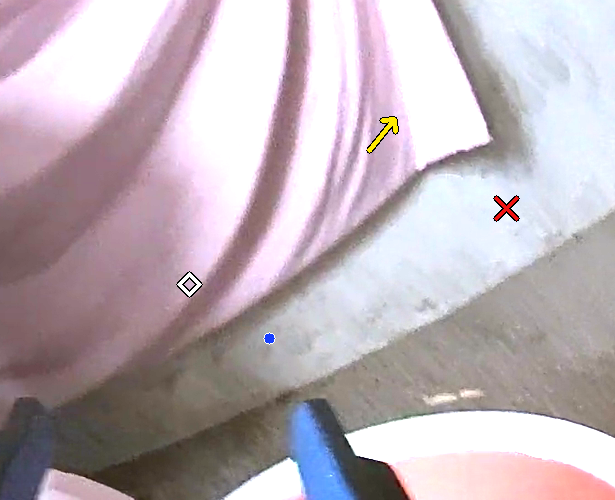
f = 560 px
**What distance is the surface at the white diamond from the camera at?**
1064 mm

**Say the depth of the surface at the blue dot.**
1226 mm

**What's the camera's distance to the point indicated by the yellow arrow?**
1236 mm

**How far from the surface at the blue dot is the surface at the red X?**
735 mm

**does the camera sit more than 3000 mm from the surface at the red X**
No

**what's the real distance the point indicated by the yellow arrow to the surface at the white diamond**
583 mm

